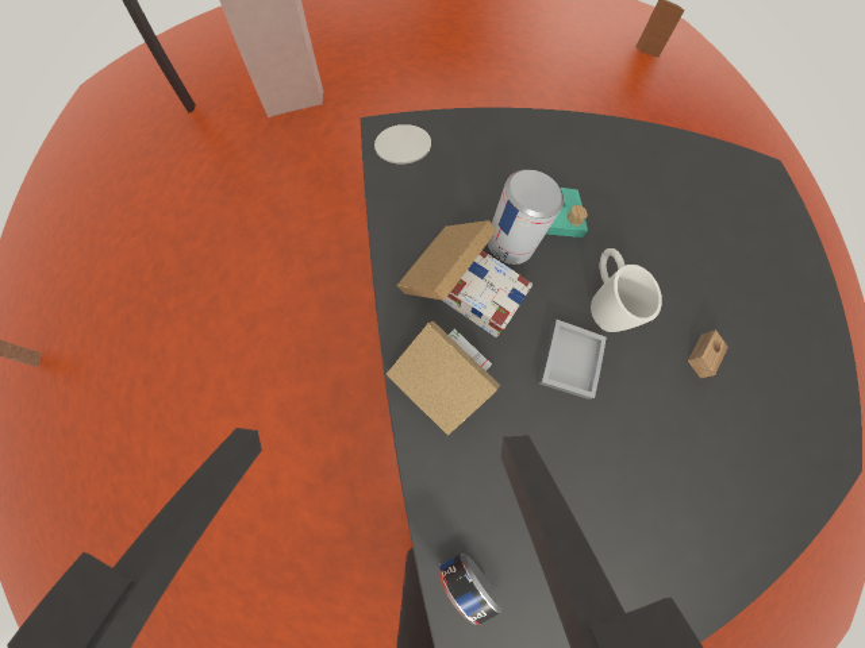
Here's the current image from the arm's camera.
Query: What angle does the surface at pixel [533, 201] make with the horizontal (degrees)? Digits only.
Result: 0
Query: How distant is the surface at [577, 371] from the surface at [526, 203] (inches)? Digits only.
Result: 8.5
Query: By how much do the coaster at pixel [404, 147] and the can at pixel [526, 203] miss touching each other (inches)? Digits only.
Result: 6.3
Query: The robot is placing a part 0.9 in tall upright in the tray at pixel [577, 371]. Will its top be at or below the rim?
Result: Nope
